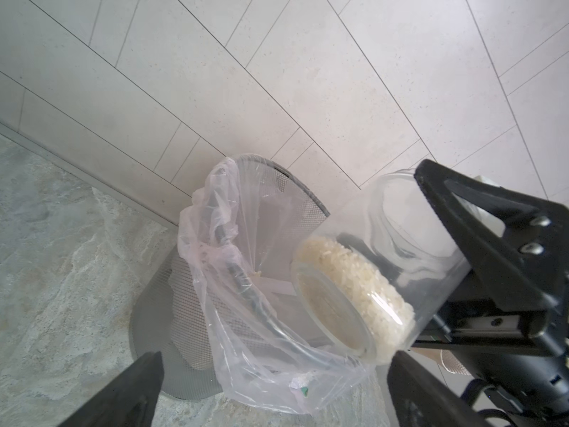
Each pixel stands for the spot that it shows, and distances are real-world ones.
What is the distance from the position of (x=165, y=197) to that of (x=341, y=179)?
1.235ft

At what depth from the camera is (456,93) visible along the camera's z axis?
410mm

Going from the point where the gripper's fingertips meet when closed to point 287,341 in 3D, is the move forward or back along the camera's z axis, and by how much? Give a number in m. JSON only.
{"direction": "forward", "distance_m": 0.091}

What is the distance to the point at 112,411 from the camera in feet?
0.196

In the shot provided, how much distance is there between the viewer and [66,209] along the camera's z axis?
37.1cm

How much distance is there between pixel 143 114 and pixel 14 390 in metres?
0.387

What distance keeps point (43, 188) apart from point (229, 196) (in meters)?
0.352

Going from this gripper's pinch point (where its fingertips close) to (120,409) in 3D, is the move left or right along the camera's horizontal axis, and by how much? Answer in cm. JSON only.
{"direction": "left", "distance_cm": 4.2}

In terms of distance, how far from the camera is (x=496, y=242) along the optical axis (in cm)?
14.3

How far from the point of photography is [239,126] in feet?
1.437

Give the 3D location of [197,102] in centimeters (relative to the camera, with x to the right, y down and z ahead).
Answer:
(-15.1, -17.7, 41.0)

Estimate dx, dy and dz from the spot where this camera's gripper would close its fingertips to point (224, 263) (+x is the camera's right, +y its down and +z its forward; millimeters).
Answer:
(-44, -18, 92)

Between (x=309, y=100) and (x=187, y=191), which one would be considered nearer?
(x=309, y=100)

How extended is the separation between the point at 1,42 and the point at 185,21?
0.280 m

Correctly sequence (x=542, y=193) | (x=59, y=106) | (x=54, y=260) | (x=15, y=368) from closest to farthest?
(x=15, y=368) < (x=54, y=260) < (x=59, y=106) < (x=542, y=193)

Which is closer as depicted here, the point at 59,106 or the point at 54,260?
the point at 54,260

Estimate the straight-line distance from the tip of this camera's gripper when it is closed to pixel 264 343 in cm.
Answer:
11.5

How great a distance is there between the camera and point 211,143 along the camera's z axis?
0.451m

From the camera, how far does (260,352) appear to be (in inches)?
8.03

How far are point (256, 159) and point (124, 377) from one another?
0.285 meters

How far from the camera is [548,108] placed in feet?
1.391

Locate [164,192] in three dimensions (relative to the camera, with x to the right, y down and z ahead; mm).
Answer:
(-257, -40, 499)

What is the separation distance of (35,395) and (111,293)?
0.427ft

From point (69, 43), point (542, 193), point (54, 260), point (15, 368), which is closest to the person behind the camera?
point (15, 368)

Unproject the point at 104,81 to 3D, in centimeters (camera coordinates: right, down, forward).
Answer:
(-29.2, -19.9, 38.1)

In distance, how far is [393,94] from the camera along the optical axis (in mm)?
409

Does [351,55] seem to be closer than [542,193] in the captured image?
Yes
